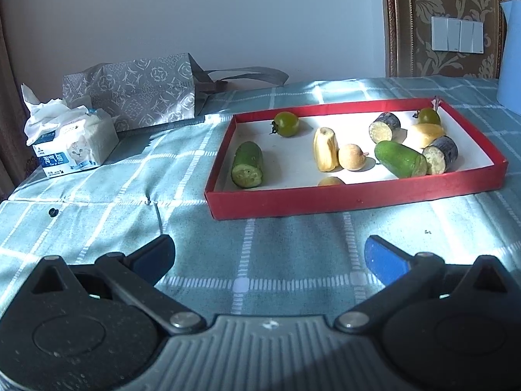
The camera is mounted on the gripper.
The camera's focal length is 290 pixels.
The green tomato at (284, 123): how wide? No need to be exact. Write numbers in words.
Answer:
thirty-six millimetres
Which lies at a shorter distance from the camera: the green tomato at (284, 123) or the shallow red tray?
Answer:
the shallow red tray
